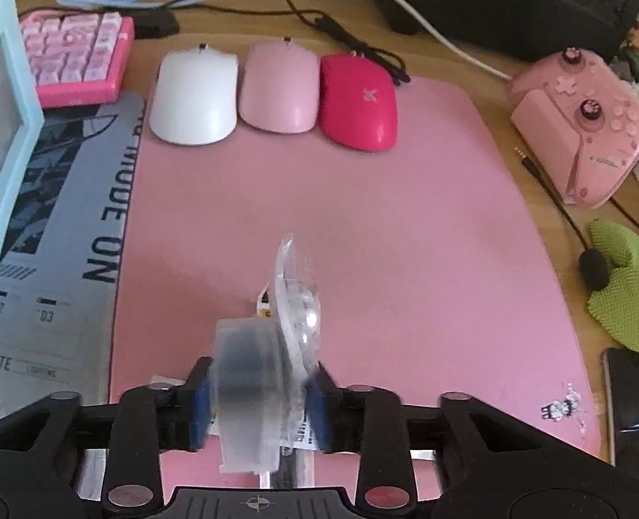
Where in the image do you see a pink mat, and how far from the camera (in centimeters)? If something is missing from the image, reply "not visible".
Answer: (x=381, y=223), 28 centimeters
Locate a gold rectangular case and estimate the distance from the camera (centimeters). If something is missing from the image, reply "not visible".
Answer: not visible
How much further away from here is the desk located at (x=497, y=67) than pixel (x=365, y=408) (centimeters)? No need to be exact. Use a full sentence. If something is missing from the image, reply "not visible".
Answer: With pixel (x=365, y=408) set to zero depth, the desk located at (x=497, y=67) sits at 38 centimeters.
